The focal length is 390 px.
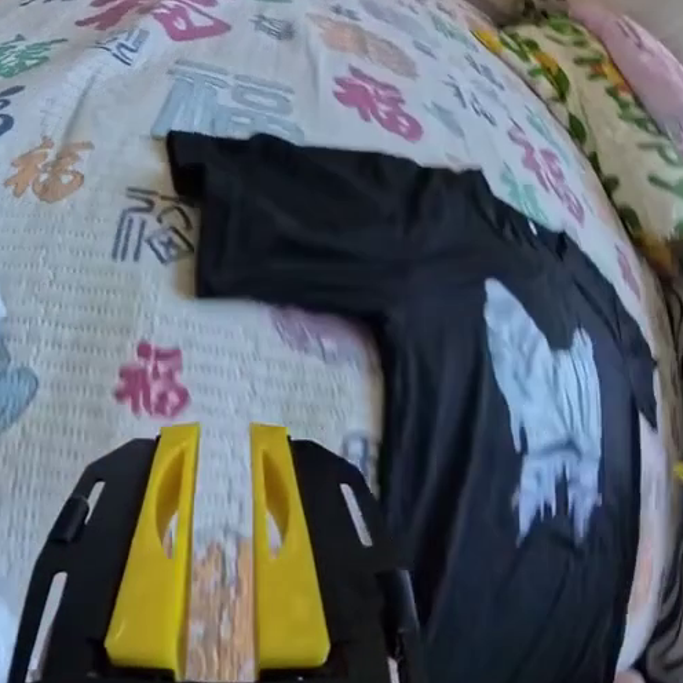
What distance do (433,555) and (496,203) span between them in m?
0.47

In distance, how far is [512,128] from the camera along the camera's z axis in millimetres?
770

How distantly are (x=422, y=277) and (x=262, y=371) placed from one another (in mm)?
200

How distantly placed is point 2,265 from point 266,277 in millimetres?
210

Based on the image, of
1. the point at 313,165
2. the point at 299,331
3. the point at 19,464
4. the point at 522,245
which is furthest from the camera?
the point at 522,245

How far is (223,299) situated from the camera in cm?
29.3

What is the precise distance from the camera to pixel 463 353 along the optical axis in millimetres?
399

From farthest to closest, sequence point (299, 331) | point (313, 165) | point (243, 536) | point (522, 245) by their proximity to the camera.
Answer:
1. point (522, 245)
2. point (313, 165)
3. point (299, 331)
4. point (243, 536)

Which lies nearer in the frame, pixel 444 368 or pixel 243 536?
pixel 243 536

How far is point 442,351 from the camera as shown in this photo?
38.2cm

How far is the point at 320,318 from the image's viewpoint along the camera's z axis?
0.33 meters

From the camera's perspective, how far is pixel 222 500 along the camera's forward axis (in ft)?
0.82

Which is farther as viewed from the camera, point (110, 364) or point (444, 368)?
point (444, 368)

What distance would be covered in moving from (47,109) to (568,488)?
0.71 meters

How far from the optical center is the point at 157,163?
30.7cm

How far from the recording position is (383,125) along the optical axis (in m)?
0.50

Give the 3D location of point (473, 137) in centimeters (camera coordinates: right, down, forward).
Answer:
(24.1, -35.0, 63.0)

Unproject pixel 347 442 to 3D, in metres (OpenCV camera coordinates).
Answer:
(0.007, 0.080, 0.308)

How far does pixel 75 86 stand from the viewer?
296mm

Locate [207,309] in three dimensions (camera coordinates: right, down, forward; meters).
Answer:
(-0.100, -0.027, 0.283)

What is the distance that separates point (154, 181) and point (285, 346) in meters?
0.18

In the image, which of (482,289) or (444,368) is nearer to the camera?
(444,368)

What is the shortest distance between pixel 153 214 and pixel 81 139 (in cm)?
11.5
